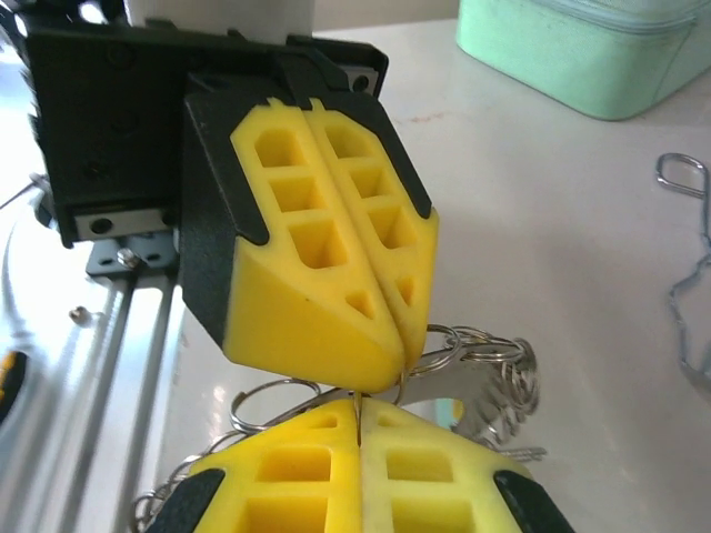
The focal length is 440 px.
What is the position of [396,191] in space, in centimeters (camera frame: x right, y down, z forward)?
(1.0, -1.8, 10.4)

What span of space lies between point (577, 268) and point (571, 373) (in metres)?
0.081

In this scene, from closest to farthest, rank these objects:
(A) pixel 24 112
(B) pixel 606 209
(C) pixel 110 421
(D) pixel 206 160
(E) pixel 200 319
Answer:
(D) pixel 206 160, (E) pixel 200 319, (C) pixel 110 421, (B) pixel 606 209, (A) pixel 24 112

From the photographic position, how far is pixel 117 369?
0.279 m

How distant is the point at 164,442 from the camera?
0.819 feet

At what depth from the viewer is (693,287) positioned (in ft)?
0.949

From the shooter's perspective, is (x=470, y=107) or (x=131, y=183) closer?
(x=131, y=183)

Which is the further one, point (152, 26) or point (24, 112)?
point (24, 112)

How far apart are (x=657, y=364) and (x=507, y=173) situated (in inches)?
7.13

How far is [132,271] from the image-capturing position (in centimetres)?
32.0

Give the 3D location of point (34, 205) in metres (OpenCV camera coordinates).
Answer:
(-0.275, -0.052, 0.373)

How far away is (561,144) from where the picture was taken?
38.3 cm

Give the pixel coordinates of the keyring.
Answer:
(472, 372)

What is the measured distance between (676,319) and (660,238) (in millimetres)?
70

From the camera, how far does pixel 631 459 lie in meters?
0.230

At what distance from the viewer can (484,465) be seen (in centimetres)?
6.5

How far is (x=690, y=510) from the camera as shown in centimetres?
21.5

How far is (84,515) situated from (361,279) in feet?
0.791
